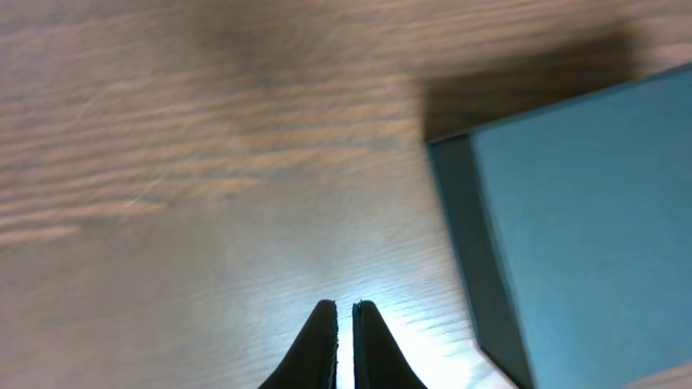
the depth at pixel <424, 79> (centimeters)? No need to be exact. ~28 cm
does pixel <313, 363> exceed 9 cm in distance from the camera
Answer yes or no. No
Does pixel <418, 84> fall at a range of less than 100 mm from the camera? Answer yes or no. No
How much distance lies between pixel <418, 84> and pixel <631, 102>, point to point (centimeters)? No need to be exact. ~14 cm
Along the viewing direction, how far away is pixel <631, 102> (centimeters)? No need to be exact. ~21 cm
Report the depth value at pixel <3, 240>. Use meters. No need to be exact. ~0.25 m
